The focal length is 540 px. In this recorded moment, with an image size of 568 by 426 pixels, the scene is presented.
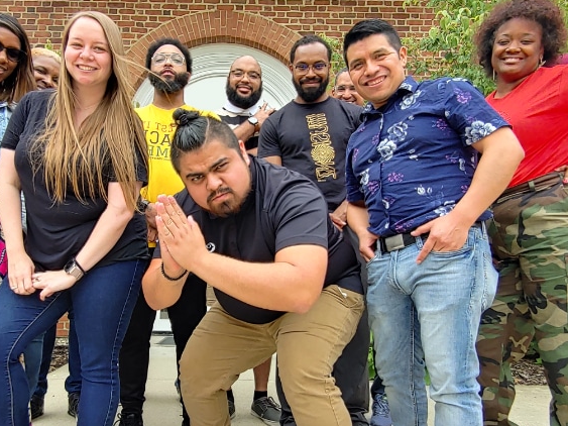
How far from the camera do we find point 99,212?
207cm

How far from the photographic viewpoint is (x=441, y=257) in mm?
1791

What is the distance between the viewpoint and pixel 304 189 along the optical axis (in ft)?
6.24

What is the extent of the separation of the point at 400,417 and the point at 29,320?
147 cm

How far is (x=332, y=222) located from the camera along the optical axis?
83.6 inches

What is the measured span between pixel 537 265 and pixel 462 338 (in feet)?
1.73

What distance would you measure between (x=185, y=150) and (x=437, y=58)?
468 centimetres

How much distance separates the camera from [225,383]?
207 centimetres

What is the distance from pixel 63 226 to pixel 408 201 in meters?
1.29

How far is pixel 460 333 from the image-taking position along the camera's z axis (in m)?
1.77

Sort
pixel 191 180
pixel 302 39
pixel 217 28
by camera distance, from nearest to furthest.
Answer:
pixel 191 180, pixel 302 39, pixel 217 28

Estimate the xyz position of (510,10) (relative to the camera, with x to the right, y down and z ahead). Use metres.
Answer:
(0.92, -0.81, 2.32)

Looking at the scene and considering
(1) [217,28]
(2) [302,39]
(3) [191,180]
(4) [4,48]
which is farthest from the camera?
(1) [217,28]

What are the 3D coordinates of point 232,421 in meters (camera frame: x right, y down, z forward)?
(-0.31, 1.24, 3.11)

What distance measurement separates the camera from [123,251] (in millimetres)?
2092

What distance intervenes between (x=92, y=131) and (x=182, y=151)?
0.51 m

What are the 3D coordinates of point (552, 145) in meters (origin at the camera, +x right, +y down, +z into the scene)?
(1.02, -0.25, 2.15)

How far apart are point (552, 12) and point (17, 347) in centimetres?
246

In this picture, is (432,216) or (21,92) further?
(21,92)

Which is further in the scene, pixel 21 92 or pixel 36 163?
pixel 21 92

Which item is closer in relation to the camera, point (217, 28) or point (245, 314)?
point (245, 314)

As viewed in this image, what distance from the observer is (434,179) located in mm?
1888

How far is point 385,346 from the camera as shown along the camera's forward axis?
6.58ft
